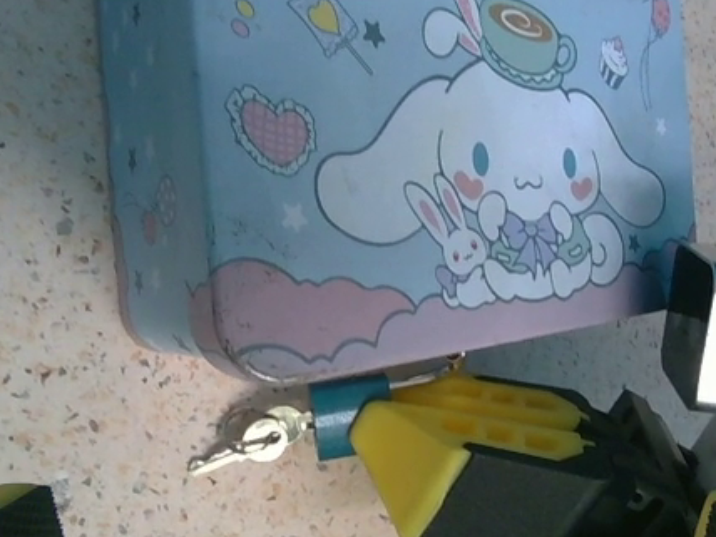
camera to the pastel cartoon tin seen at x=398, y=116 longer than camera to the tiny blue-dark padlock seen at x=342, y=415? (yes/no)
no
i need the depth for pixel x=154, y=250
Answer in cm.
14.9 cm
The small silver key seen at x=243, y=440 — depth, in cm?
20.1 cm
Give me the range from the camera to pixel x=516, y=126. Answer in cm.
16.8 cm
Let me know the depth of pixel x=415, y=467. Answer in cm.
17.9 cm
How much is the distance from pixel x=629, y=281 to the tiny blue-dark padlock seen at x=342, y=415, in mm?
96 mm
